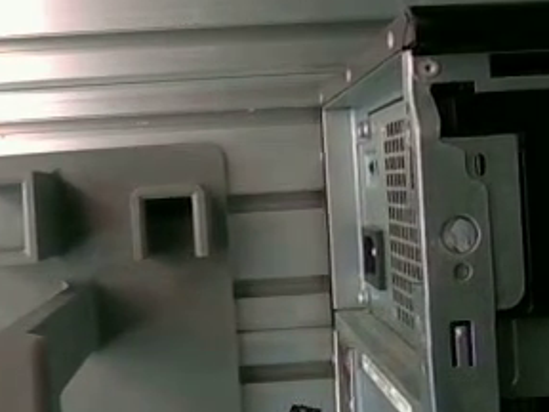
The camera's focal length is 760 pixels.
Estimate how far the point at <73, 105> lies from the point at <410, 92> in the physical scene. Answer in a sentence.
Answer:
The vector from the point at <410, 92> to the point at <73, 105> has a length of 8.0in.
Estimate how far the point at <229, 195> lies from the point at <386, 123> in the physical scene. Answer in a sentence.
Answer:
The vector from the point at <386, 123> to the point at <229, 195> has a length of 3.9in.
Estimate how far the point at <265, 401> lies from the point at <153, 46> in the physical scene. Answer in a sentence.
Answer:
The vector from the point at <153, 46> to the point at <265, 401> has a length of 6.9in.
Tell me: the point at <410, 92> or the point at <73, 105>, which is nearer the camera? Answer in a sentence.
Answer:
Between the point at <73, 105> and the point at <410, 92>, the nearer to the camera turns out to be the point at <410, 92>.
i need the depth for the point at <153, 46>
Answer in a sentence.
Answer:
The z-distance from the camera to the point at <153, 46> is 13.8in.
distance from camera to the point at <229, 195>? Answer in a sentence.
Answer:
The distance between the lens and the point at <229, 195> is 14.0in.
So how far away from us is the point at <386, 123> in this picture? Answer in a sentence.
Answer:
From the viewpoint of this photo, the point at <386, 123> is 11.2in away.
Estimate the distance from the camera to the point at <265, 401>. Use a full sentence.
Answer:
The distance between the camera and the point at <265, 401> comes out to 14.1in.
